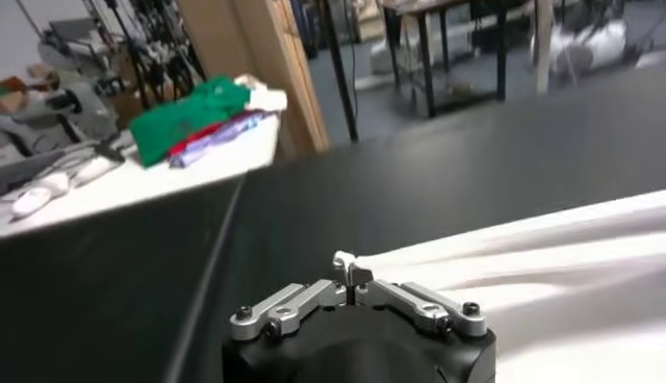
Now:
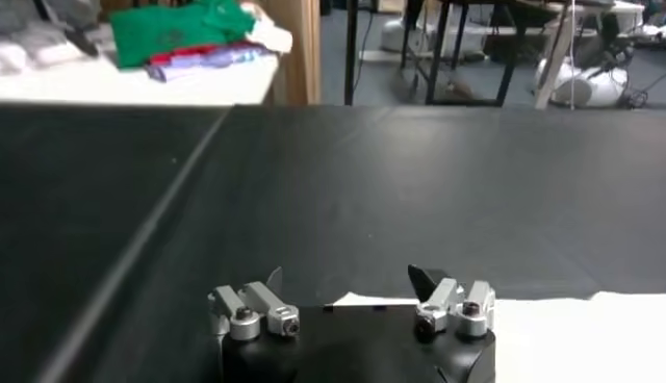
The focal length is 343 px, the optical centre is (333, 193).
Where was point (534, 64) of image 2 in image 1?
[525, 43]
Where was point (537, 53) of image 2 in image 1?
[525, 33]
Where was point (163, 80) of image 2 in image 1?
[183, 166]
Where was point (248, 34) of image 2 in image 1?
[247, 104]
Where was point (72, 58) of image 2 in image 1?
[105, 170]
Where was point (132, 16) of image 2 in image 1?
[146, 118]
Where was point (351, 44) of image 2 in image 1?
[341, 81]
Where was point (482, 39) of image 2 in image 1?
[467, 36]
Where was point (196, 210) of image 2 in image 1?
[236, 275]
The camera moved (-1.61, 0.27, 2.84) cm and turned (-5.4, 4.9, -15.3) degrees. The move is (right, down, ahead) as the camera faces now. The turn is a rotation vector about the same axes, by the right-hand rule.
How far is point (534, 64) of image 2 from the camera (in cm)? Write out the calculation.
Match in image 1: (525, 43)
Lens distortion: small
Without the rotation = (525, 43) rotated by (5.4, -4.9, 15.3) degrees = (531, 64)
Parallax in x = 531 - 534 = -3 px, too small to triangulate
Estimated depth: about 330.3 cm
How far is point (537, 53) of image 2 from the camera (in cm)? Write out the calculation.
Match in image 1: (525, 33)
Lens distortion: small
Without the rotation = (525, 33) rotated by (5.4, -4.9, 15.3) degrees = (534, 55)
Parallax in x = 534 - 537 = -3 px, too small to triangulate
Estimated depth: about 336.0 cm
